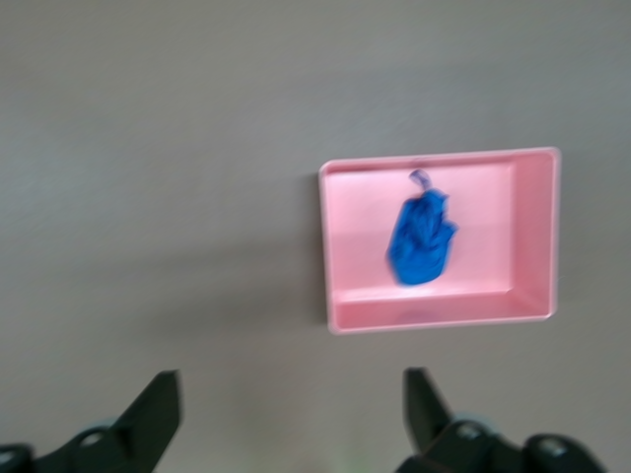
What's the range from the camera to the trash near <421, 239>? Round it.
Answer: 57 centimeters
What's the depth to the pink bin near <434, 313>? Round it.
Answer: 58 centimeters
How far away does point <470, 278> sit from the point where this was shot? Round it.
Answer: 63 centimeters
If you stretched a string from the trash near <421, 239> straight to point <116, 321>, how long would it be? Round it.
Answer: 52 centimeters
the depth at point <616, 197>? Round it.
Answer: 61 centimeters
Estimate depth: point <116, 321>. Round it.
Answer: 64 centimeters
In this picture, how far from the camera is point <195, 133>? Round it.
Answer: 59 centimeters
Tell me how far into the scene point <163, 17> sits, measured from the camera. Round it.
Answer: 56 centimeters
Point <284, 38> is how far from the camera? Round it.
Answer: 57 centimeters
